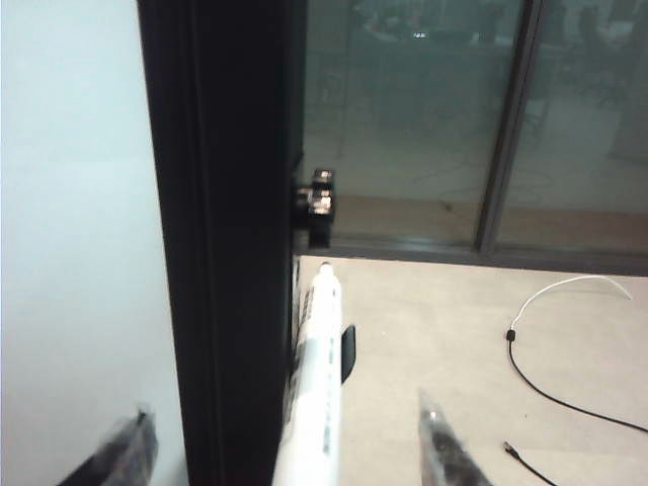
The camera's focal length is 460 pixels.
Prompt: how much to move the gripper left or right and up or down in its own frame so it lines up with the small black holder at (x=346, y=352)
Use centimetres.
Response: It's 1.3cm right and 2.7cm down in the gripper's frame.

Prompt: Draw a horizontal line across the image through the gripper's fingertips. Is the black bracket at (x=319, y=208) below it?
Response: No.

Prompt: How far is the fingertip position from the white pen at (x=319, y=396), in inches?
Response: It measures 1.1in.

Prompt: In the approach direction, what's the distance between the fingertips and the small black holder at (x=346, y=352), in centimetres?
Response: The small black holder at (x=346, y=352): 4.7cm.

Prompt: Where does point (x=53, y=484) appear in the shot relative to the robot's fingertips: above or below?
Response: In the shot, point (x=53, y=484) is below the robot's fingertips.

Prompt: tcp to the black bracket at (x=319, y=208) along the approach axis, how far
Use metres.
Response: Approximately 0.045m.

